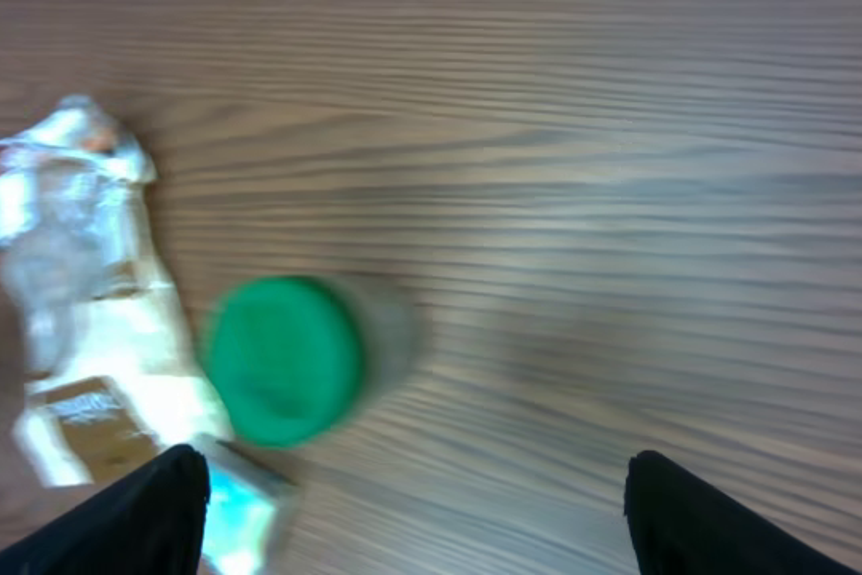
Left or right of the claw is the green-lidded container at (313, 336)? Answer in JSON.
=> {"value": "left"}
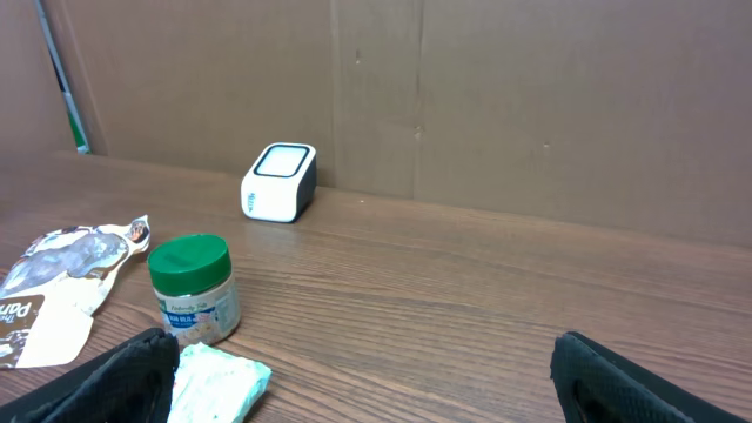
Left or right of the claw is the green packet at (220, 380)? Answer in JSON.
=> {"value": "left"}
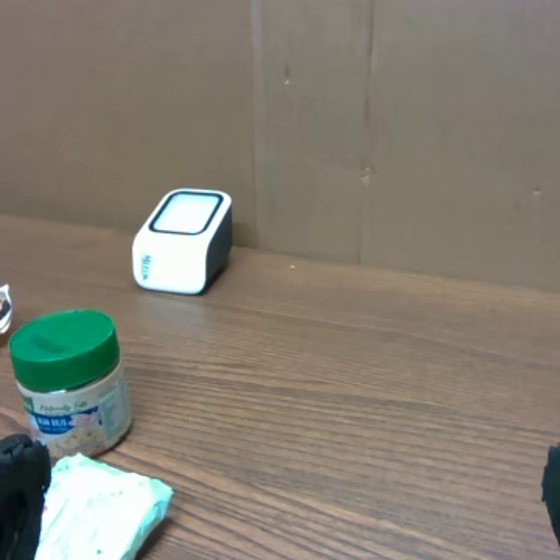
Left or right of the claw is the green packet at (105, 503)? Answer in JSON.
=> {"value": "left"}
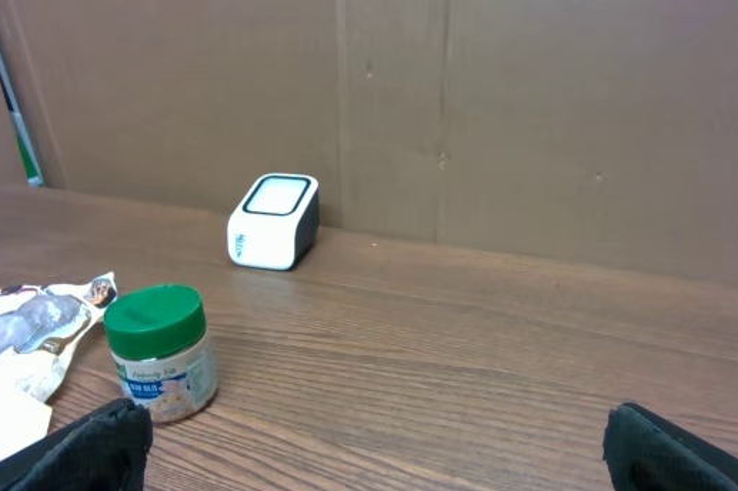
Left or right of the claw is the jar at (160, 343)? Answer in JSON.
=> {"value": "left"}
